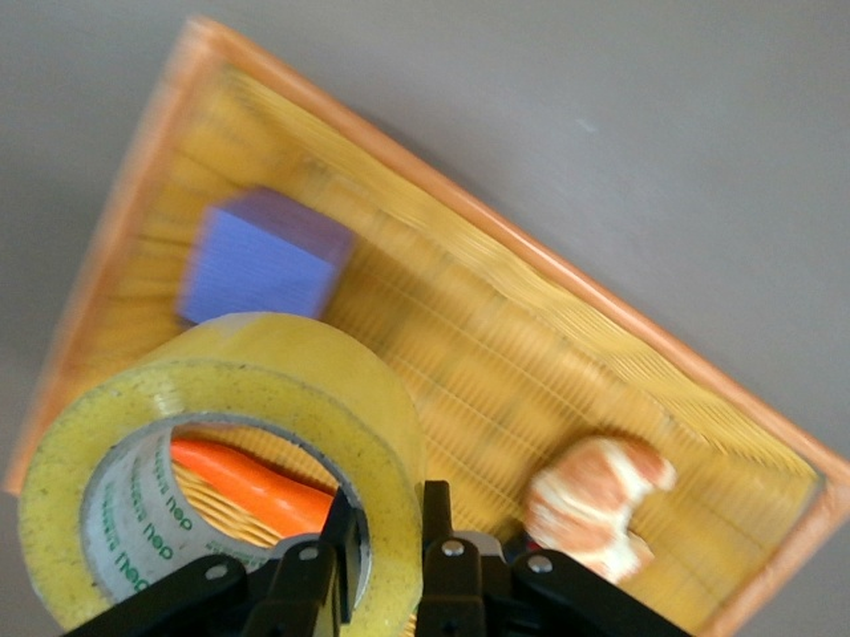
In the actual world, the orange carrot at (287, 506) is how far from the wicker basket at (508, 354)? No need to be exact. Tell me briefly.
Roughly 17 cm.
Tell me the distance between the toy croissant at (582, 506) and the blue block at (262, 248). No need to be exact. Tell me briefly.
Around 22 cm, point to point.
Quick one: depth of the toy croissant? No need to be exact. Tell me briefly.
Approximately 29 cm.
